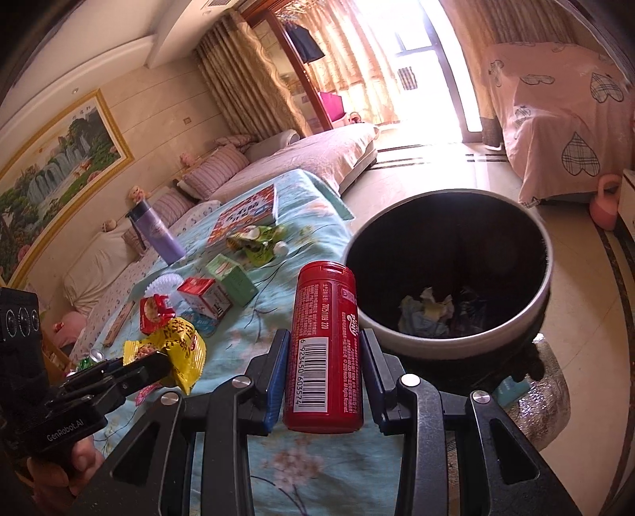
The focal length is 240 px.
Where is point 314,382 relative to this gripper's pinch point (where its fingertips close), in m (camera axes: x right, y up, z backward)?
(-0.004, -0.008, 0.038)

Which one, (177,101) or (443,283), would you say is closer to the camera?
(443,283)

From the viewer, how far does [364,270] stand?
0.261 m

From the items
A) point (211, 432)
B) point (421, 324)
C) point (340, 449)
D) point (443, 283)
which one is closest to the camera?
point (211, 432)

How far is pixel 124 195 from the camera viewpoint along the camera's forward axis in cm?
175.3

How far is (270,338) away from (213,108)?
3.271 m

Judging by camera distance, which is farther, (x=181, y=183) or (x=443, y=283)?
(x=181, y=183)

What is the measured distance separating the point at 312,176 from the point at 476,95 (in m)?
1.594

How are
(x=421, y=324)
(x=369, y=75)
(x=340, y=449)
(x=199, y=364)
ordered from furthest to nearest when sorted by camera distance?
(x=369, y=75) → (x=421, y=324) → (x=199, y=364) → (x=340, y=449)

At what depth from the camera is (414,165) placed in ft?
5.351

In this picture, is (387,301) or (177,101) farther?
(177,101)

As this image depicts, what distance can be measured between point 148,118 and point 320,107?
1908mm

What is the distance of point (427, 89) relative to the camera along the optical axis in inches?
91.01

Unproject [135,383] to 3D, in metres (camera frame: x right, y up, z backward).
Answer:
(-0.116, -0.069, -0.107)

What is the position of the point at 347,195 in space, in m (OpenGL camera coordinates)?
(0.172, 0.532, -1.624)

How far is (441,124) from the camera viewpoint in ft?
7.494

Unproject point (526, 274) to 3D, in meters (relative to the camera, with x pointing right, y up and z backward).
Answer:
(0.210, -0.002, -0.187)

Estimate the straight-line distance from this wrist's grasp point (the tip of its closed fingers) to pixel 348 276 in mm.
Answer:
37

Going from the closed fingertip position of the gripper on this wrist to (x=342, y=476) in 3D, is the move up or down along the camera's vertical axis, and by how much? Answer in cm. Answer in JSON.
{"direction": "down", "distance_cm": 8.8}

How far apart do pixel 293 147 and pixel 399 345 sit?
6.926 feet

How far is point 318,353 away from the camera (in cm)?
9.9

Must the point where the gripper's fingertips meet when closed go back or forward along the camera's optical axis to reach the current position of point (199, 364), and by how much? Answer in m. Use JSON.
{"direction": "forward", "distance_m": 0.034}

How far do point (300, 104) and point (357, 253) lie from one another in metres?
2.688

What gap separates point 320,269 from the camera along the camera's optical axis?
13.1 centimetres

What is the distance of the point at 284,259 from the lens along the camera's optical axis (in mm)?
327

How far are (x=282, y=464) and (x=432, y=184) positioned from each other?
5.062ft

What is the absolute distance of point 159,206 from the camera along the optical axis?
1.847 metres
